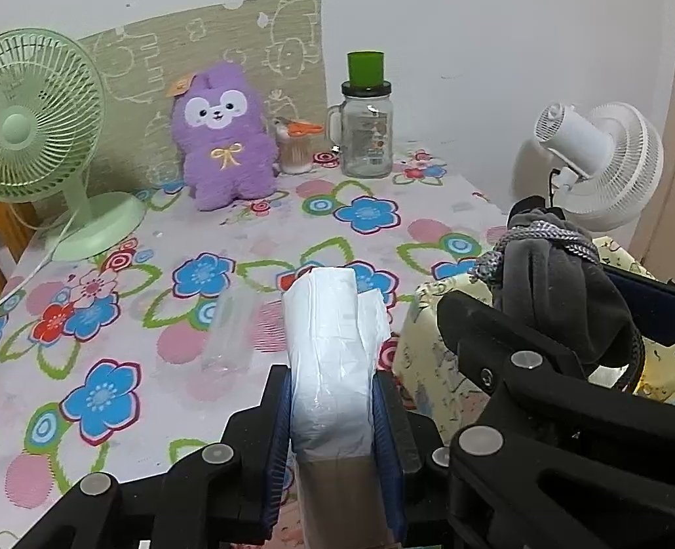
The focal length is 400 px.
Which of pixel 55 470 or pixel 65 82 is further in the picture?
pixel 65 82

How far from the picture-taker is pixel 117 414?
291 millimetres

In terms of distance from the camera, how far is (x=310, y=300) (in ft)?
0.41

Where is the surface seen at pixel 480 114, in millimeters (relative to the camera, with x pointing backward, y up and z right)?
(-746, 327, 295)

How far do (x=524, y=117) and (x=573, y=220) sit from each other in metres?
0.25

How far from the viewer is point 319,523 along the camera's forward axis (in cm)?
8.9

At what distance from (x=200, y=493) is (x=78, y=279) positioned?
0.49m

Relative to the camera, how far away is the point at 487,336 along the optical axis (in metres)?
0.10

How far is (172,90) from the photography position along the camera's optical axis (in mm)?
531

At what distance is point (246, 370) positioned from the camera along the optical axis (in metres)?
0.33

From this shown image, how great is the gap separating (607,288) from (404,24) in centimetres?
66.6

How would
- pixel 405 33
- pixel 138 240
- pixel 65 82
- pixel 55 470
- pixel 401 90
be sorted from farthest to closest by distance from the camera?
pixel 401 90, pixel 405 33, pixel 138 240, pixel 65 82, pixel 55 470

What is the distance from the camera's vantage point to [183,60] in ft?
1.76

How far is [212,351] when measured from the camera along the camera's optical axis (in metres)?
0.34

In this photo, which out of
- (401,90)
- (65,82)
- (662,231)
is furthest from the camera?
(662,231)

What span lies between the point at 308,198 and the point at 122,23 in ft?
1.34

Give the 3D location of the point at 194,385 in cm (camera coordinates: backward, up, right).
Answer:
(-31.6, -9.4, -12.0)

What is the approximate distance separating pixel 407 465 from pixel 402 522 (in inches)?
0.45

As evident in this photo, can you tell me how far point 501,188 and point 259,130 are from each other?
0.59 meters

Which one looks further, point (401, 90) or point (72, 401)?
point (401, 90)

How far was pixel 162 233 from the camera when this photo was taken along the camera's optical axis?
509 mm

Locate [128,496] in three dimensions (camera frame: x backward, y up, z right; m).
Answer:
(-0.065, -0.045, -0.042)

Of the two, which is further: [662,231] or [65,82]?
[662,231]
